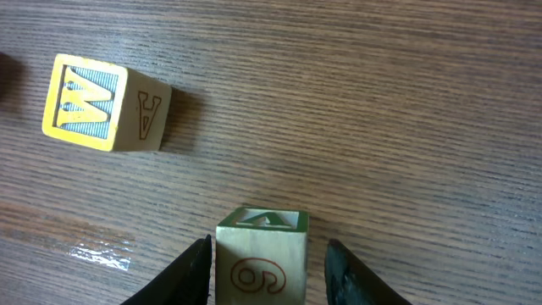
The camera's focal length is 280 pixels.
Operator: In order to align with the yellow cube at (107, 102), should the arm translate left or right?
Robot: Left.
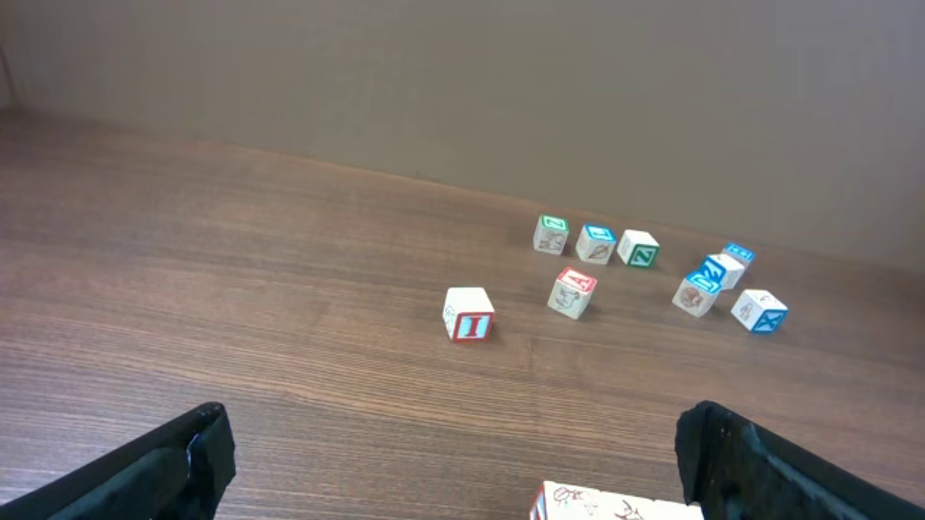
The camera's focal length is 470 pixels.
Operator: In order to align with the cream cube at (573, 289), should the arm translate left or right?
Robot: Right.
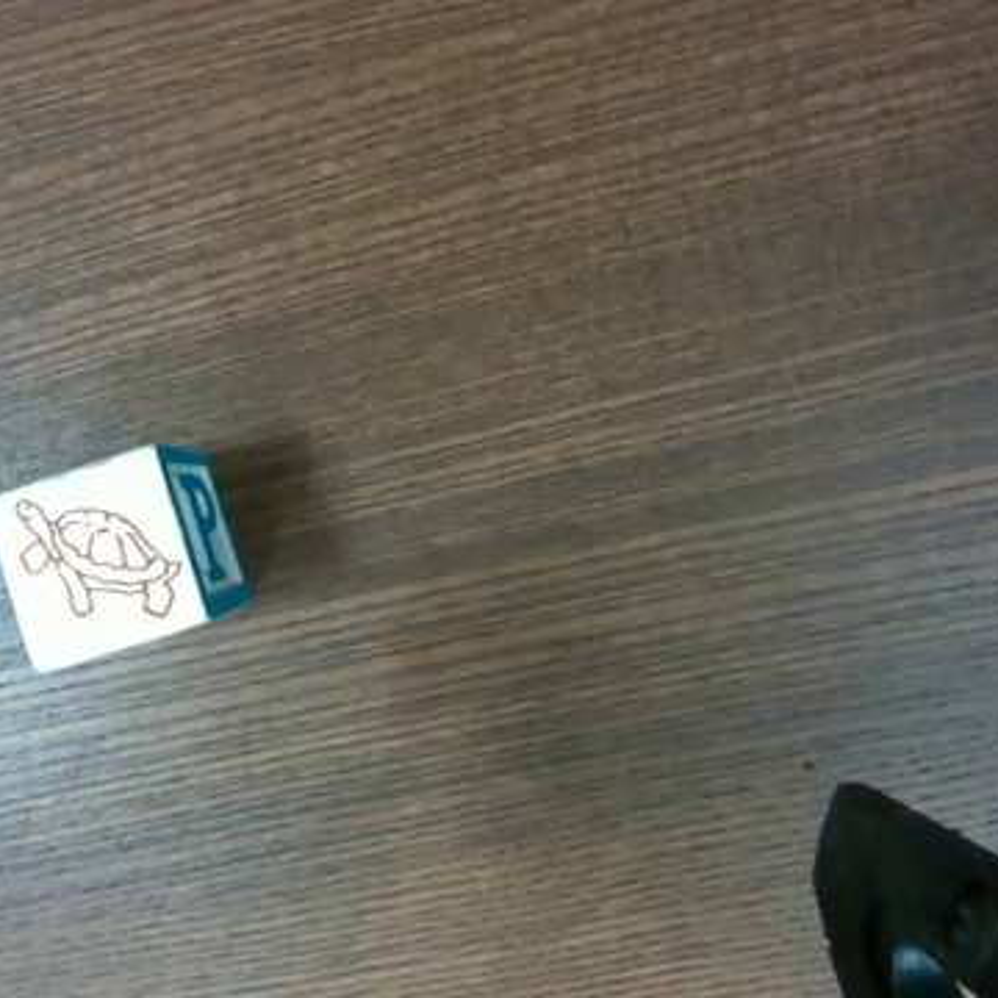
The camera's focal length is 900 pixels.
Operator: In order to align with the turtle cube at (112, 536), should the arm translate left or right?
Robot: Left.
